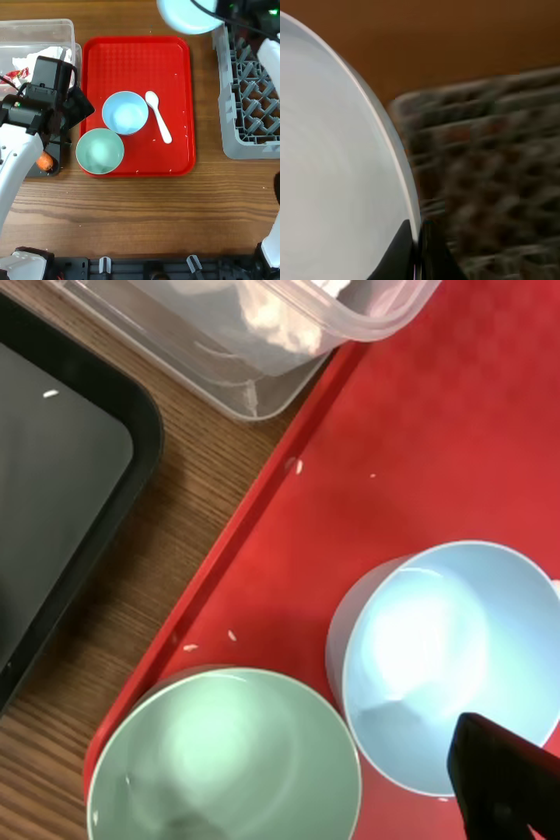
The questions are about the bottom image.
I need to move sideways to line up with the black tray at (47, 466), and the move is 7.5 centimetres left.
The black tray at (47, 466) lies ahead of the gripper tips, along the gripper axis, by 16.0 centimetres.
